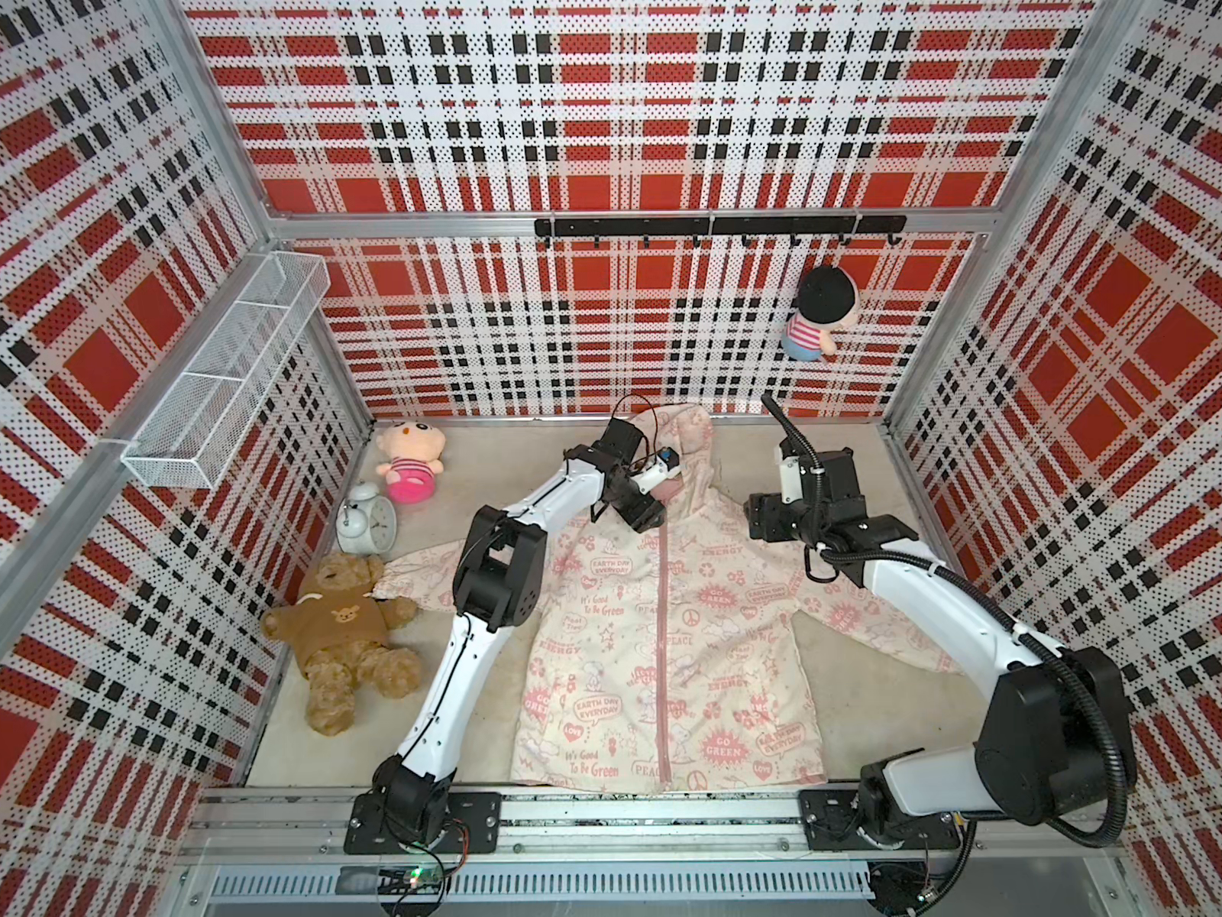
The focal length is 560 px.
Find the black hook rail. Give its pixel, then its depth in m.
(896, 225), 0.910 m
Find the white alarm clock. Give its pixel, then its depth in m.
(368, 521), 0.944 m
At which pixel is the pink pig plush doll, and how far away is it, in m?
(412, 464), 1.073 m
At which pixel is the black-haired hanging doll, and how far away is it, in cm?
(827, 296), 94.2 cm
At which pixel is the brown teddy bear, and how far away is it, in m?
(337, 629), 0.851 m
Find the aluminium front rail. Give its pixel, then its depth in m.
(560, 849), 0.743 m
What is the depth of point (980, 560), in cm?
100.5
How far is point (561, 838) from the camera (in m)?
0.742
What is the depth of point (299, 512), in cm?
103.3
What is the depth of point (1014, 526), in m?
0.920
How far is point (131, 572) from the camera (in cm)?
66.7
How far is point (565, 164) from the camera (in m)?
0.859
